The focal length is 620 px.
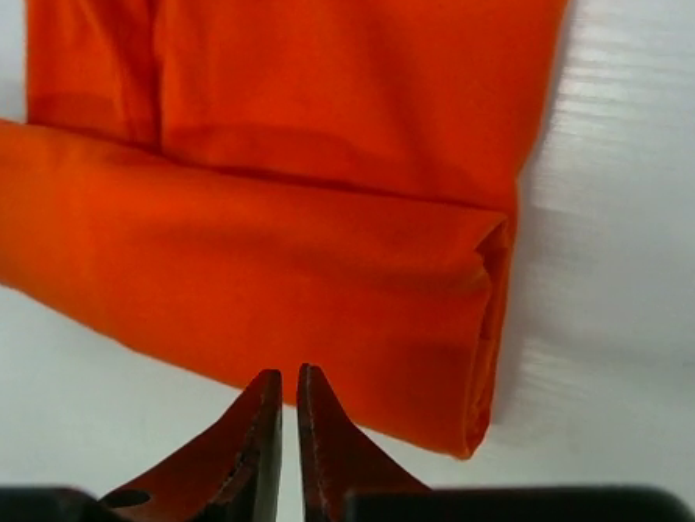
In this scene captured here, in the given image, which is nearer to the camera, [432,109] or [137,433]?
[432,109]

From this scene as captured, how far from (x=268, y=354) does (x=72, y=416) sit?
175 millimetres

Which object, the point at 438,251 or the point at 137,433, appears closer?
the point at 438,251

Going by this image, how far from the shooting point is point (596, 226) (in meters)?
0.172

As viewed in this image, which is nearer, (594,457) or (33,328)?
(594,457)

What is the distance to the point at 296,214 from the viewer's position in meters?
0.177

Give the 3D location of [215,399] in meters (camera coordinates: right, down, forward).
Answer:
(-0.056, 0.059, 0.255)

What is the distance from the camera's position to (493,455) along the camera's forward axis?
0.651 feet

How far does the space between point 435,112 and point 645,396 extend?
0.324 ft

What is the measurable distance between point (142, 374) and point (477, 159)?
0.181 metres

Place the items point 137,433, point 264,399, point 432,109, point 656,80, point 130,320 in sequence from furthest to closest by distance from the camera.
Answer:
point 137,433 > point 130,320 > point 432,109 > point 656,80 > point 264,399

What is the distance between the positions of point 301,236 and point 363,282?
0.022 metres

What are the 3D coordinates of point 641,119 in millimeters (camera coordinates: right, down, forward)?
(74, -36, 162)

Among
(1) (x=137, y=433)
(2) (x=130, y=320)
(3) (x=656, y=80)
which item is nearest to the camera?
(3) (x=656, y=80)

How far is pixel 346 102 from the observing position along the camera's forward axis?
0.192 m

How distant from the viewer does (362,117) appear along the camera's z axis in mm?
190

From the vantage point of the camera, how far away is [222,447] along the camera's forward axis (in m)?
0.092

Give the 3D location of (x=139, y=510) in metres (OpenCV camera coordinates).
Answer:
(-0.023, 0.027, 0.065)

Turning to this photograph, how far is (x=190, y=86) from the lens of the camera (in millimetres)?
213

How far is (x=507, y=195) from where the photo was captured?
0.573 ft

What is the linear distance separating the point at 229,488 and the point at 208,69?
164 mm

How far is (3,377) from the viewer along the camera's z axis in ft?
1.089

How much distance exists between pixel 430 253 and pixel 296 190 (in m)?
0.046
